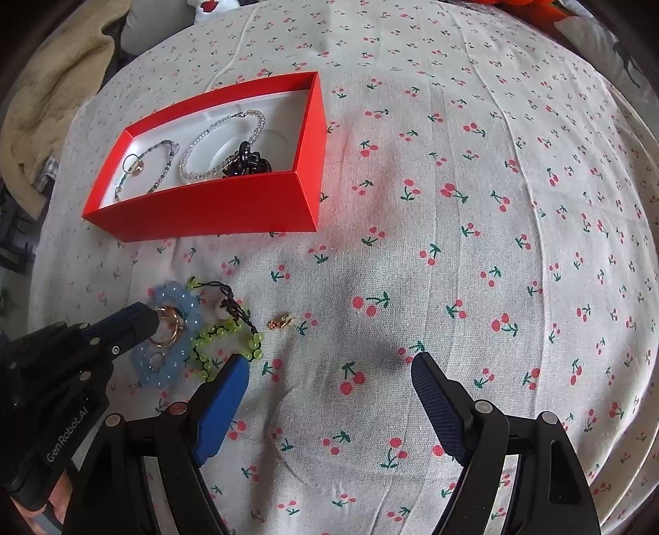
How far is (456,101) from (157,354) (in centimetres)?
30.5

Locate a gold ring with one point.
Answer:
[167,324]

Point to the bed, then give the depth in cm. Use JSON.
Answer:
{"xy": [453, 246], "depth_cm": 13.0}

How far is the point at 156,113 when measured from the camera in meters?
0.13

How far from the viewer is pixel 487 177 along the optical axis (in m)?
0.14

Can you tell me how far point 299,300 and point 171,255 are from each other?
0.351ft

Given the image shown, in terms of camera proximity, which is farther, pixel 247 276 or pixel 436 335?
pixel 247 276

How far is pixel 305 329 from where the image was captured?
5.36 inches

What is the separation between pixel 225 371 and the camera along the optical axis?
3.69 inches

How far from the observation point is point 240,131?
0.13 meters

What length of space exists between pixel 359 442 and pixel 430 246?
112 millimetres

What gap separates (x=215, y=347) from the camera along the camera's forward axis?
0.14 meters

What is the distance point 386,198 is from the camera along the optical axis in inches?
5.65

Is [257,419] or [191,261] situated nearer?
[257,419]

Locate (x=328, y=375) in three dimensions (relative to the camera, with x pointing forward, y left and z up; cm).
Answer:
(12.8, 0.1, -4.5)

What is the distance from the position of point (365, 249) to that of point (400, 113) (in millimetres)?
122

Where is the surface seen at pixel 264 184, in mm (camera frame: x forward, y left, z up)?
(102, 29, 46)

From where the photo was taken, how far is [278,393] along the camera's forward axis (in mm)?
128

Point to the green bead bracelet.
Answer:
(221,345)

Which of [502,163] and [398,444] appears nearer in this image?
[398,444]
